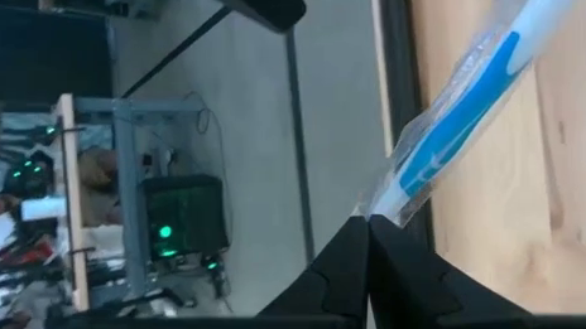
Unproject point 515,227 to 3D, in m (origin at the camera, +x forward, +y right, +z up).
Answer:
(0.268, 0.154, -0.044)

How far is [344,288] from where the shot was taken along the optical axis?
66 millimetres

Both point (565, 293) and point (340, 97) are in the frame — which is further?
point (340, 97)

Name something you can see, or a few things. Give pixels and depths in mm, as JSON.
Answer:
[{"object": "wrapped blue toothbrush", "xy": [481, 86], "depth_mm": 111}]

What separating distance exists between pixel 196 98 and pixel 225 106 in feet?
1.671

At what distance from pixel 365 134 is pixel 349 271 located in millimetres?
1624

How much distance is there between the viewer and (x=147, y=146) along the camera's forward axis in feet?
11.045

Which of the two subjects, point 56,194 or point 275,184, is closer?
point 275,184

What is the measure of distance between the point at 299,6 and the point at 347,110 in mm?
1663

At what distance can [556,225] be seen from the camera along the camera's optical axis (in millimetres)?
245

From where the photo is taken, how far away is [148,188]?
266.2 centimetres

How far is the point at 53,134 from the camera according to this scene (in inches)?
108.92

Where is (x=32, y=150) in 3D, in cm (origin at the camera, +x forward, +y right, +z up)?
(305.0, -182.9, 9.9)

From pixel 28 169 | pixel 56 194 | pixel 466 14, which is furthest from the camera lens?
pixel 28 169

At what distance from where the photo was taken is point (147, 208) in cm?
265.0

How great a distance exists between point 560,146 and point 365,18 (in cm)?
149.8

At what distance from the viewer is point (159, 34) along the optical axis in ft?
12.350

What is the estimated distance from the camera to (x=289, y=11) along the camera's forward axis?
10.9 cm
